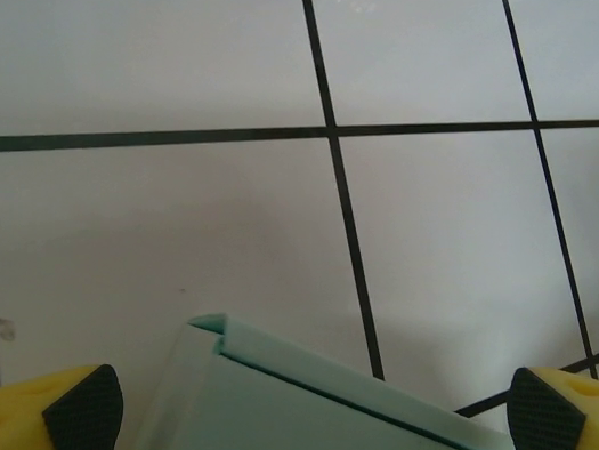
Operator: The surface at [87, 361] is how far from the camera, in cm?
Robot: Close to 11.0 cm.
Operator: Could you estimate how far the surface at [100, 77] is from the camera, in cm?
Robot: The camera is 12.2 cm from the surface at [100, 77].
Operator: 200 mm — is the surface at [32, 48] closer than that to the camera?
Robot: yep
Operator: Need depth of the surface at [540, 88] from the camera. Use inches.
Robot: Looks like 7.7 in.
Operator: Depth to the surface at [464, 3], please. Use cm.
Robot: Roughly 18.4 cm from the viewpoint.
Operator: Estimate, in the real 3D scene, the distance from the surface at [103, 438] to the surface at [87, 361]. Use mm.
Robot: About 25 mm.
